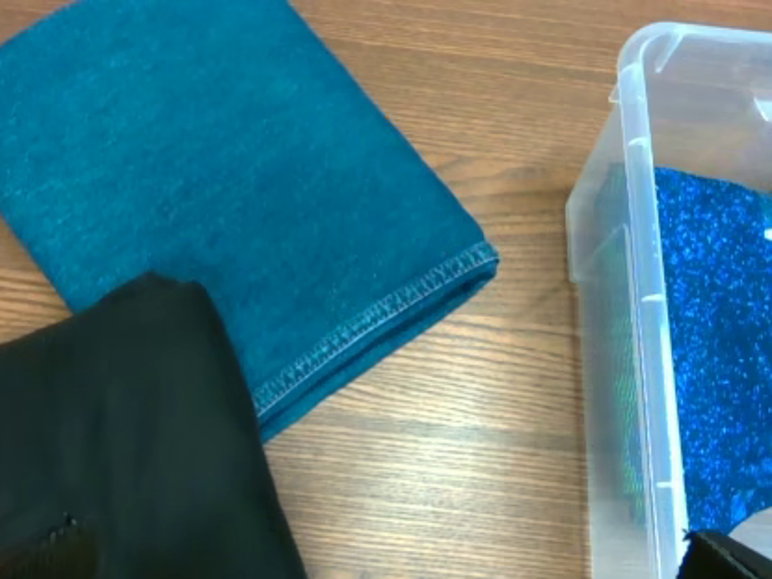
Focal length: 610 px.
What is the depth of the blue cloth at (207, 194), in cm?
37.2
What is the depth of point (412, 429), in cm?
37.4
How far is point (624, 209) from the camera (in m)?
0.29
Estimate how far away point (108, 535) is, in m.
0.29
